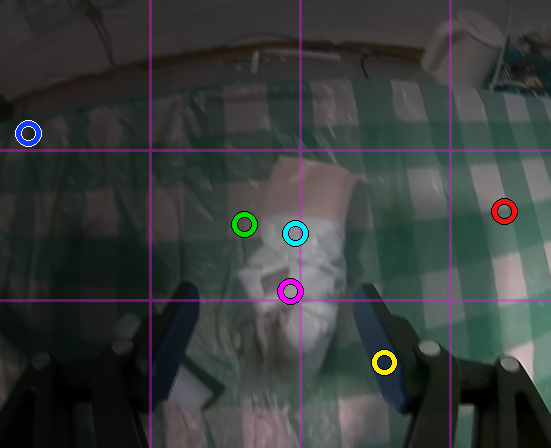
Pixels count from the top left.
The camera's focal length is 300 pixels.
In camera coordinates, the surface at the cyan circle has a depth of 14.1 centimeters.
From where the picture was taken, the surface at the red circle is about 17.1 centimeters away.
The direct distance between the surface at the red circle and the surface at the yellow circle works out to 17.2 centimeters.
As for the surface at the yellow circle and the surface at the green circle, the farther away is the surface at the green circle.
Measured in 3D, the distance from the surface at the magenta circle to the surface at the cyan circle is 2.9 centimeters.
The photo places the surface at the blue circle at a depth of 18.7 centimeters.
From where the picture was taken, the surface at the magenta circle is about 12.8 centimeters away.
